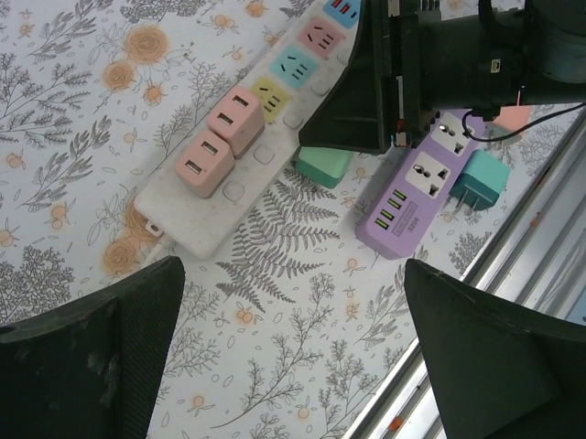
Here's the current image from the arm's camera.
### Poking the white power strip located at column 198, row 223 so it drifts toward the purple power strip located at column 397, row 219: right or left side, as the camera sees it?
left

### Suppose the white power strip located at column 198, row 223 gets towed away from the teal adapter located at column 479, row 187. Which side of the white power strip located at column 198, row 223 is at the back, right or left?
right

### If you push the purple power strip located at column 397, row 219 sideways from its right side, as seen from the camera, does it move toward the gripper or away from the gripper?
toward the gripper

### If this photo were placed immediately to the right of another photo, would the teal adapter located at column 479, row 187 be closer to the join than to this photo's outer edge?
no

